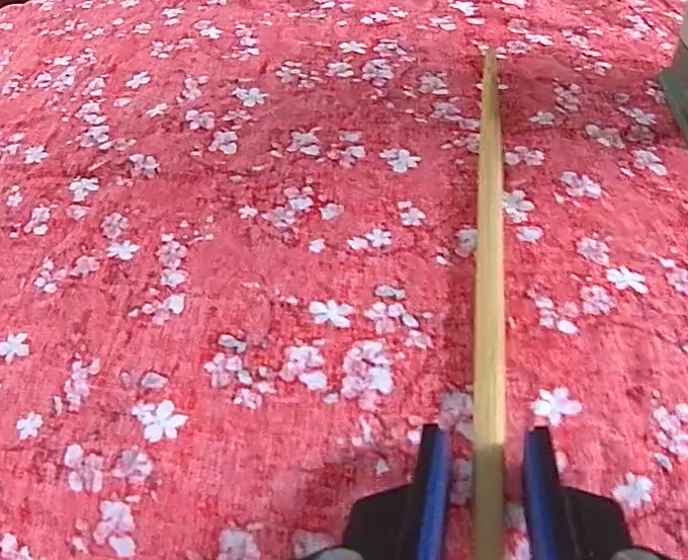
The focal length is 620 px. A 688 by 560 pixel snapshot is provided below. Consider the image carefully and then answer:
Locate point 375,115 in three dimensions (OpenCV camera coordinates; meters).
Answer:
(0.010, -0.056, 0.207)

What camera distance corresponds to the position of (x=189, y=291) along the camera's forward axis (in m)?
0.16

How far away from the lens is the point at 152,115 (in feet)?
0.72

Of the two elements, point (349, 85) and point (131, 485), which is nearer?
point (131, 485)

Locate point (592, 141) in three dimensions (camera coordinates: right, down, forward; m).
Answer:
(0.080, -0.047, 0.189)

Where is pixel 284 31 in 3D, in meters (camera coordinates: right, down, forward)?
(-0.029, -0.105, 0.252)

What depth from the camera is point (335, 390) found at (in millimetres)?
139

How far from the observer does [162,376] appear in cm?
14.6

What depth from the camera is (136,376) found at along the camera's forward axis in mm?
147

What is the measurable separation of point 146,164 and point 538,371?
5.54 inches

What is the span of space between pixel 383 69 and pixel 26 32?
0.702ft

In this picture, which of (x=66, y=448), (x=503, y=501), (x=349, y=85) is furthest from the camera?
(x=349, y=85)

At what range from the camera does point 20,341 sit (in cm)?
15.7

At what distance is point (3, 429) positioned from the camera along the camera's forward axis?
140 millimetres

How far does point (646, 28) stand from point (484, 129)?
12.0 centimetres

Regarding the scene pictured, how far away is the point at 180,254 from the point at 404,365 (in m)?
0.07

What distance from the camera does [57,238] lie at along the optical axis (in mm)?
184

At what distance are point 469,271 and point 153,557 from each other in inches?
4.06

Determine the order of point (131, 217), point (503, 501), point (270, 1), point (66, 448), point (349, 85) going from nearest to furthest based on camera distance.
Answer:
point (503, 501), point (66, 448), point (131, 217), point (349, 85), point (270, 1)

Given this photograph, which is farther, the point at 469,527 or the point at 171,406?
the point at 171,406

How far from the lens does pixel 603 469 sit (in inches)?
4.67

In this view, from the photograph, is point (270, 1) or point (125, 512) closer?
point (125, 512)

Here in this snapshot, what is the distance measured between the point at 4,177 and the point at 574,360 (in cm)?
20.6
